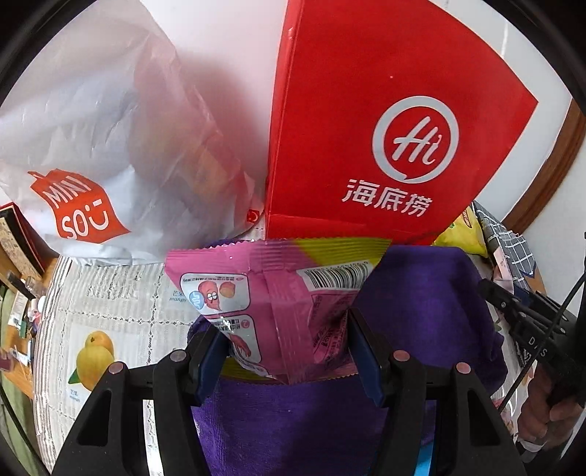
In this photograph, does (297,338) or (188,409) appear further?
(297,338)

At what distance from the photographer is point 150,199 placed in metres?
0.127

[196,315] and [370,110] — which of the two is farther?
[196,315]

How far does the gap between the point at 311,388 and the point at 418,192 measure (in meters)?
0.203

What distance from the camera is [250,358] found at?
0.275 feet

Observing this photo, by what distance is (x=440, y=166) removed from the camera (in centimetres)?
15.8

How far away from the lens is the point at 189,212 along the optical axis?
0.163m

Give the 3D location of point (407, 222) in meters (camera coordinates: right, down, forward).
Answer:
(0.128, -0.034, 0.218)

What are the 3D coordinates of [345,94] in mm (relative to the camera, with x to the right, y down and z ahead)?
(37, -104, 116)

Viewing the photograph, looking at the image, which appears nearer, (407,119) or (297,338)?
(297,338)

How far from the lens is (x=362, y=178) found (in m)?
0.176

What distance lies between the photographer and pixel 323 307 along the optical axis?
0.085 meters

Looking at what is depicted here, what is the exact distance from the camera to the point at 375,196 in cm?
19.2

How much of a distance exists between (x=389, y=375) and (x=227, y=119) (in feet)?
0.874

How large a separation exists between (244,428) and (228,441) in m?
0.017

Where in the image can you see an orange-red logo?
(82,210)

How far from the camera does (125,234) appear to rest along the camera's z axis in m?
0.145

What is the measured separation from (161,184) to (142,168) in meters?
0.020
